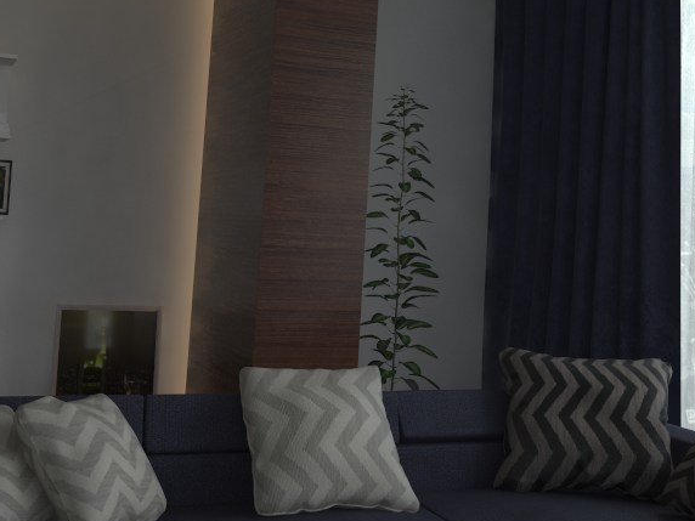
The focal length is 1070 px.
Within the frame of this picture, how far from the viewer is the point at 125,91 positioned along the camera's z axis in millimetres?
5289

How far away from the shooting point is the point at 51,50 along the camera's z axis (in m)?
5.15

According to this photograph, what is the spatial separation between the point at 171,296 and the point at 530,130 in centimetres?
201

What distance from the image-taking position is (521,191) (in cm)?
556

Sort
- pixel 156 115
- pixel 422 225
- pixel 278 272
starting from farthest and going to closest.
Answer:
pixel 422 225, pixel 156 115, pixel 278 272

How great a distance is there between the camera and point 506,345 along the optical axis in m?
5.76

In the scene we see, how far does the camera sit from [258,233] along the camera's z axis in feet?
14.5

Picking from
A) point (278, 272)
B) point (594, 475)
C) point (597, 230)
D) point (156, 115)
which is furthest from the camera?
point (156, 115)

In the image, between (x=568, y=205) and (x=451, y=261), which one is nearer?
(x=568, y=205)

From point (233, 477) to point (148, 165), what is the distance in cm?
239

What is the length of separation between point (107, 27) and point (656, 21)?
2630mm

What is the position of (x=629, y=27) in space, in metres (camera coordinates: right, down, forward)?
(1.29, -1.06, 4.75)

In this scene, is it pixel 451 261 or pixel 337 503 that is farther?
pixel 451 261

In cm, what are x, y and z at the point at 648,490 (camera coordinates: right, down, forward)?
(95, 72, 349)

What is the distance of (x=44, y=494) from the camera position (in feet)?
9.43

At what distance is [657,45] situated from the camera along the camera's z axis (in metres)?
4.61

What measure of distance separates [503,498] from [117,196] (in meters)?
2.68

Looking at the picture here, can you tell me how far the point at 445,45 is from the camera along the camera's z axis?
580cm

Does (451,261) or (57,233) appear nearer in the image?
(57,233)

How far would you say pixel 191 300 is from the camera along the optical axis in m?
5.47

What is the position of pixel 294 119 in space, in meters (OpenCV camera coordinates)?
(-0.22, -0.58, 4.40)

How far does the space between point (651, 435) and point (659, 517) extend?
313 millimetres

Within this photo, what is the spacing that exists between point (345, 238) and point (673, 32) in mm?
1669
